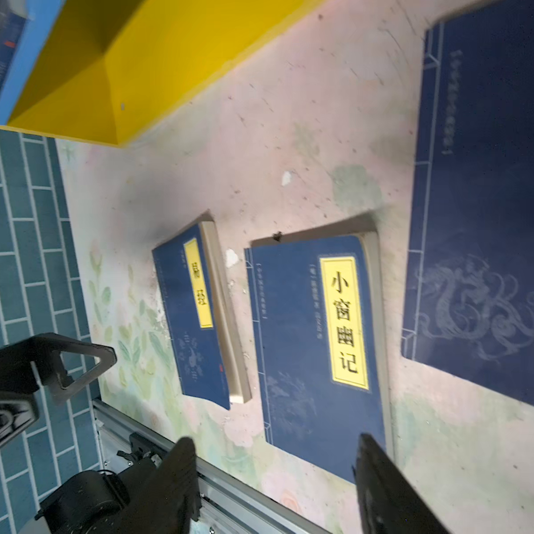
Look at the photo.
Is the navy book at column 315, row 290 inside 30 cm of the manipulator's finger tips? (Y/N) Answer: Y.
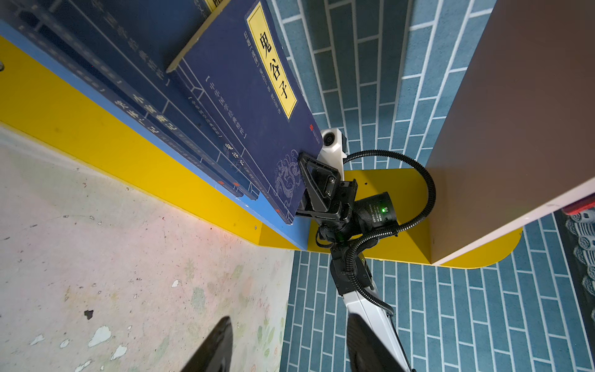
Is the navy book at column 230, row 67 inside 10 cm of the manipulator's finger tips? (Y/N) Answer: N.
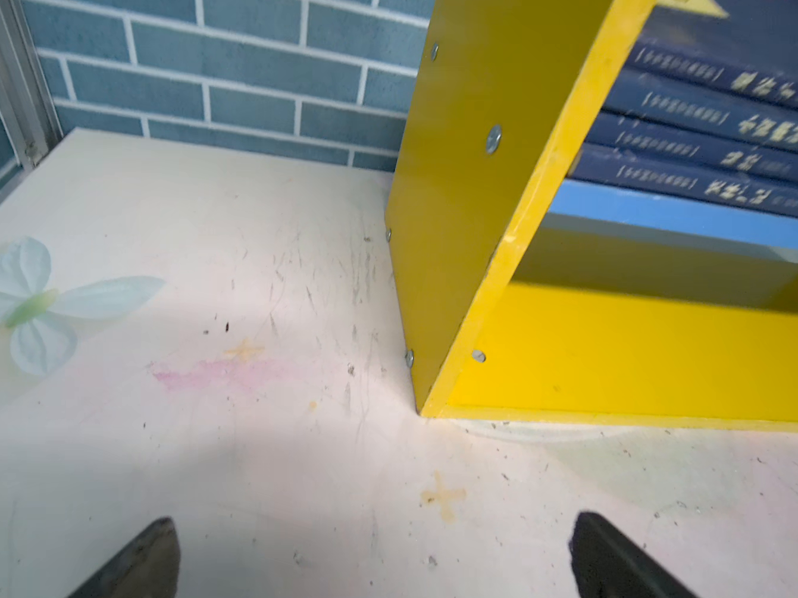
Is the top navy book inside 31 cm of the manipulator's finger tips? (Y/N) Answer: Y.
